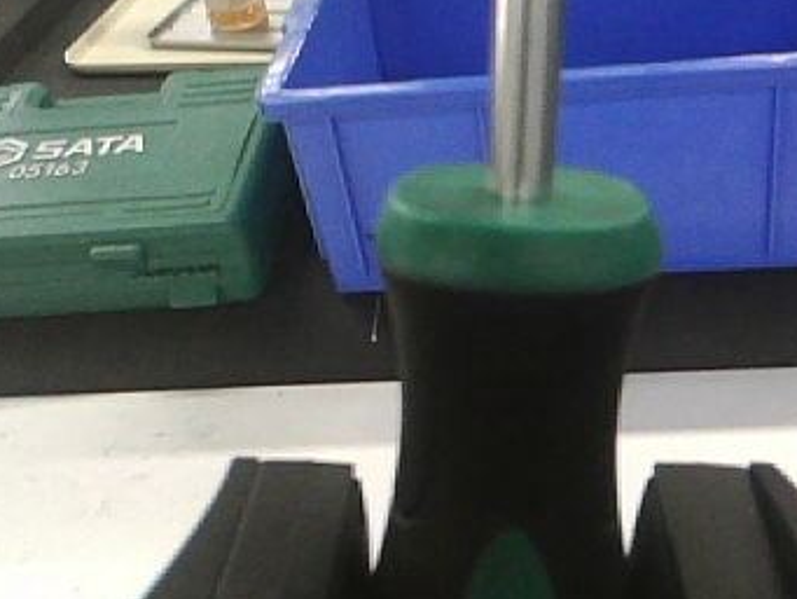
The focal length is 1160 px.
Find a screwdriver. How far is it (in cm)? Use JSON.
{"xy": [522, 258], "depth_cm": 9.1}
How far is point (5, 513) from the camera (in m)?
0.769
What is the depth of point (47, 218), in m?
0.853
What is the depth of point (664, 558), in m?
0.132
